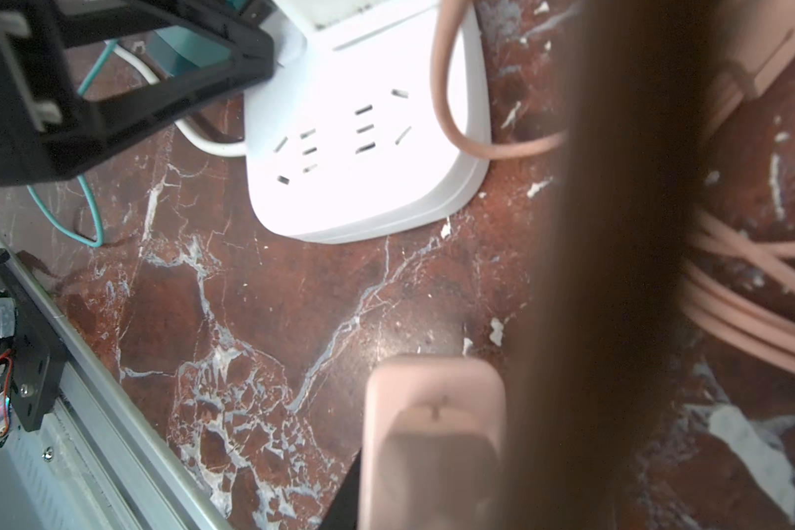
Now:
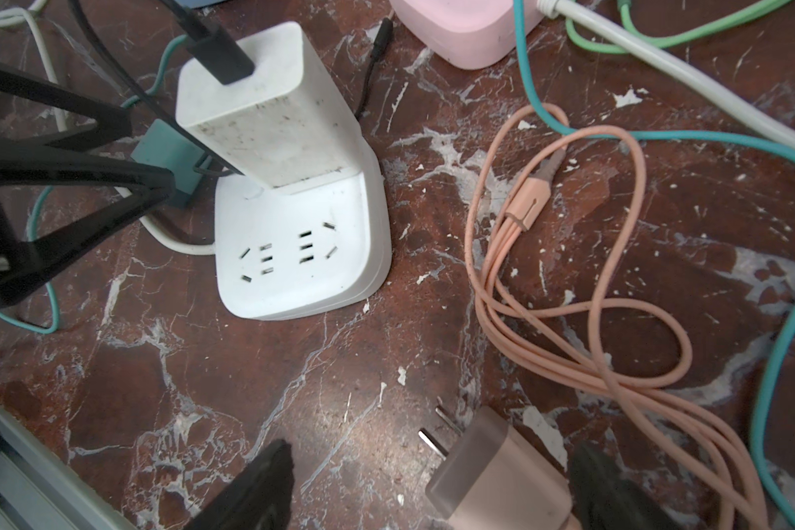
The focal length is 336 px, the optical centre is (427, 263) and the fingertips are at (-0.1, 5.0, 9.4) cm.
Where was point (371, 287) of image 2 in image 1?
[457, 200]
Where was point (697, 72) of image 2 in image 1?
out of view
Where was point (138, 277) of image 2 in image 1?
[174, 187]
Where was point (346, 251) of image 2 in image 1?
[425, 132]
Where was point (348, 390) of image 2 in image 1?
[416, 344]
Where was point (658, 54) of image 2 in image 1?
out of view
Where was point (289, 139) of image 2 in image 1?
out of view
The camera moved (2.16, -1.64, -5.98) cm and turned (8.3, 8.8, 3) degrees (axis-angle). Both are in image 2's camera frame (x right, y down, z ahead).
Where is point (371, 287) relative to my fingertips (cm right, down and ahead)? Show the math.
Same point in image 1: (457, 200)
Lens distortion: small, but non-square pixels can throw off triangulation
Depth by eye ≈ 17.9 cm
Right of the camera = (x - centre x) * depth / focal length = (371 - 427) * 17.9 / 336 = -3.0 cm
Down from the camera = (y - centre y) * depth / focal length = (287 - 263) * 17.9 / 336 = 1.3 cm
Offset = (right, down, depth) - fingertips = (-3.0, 1.3, 17.9) - (-0.1, 5.0, 9.4) = (-2.9, -3.7, 8.5) cm
Between the fingers? no
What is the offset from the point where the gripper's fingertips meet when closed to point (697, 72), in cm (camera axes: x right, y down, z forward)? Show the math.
Same point in image 1: out of view, so can't triangulate
Depth by eye ≈ 14.8 cm
Right of the camera ≈ 12.0 cm
Down from the camera ≈ -7.9 cm
Offset = (right, down, depth) - fingertips = (12.0, -7.9, 14.8) - (-0.1, 5.0, 9.4) = (12.1, -12.9, 5.4) cm
Between the fingers? no
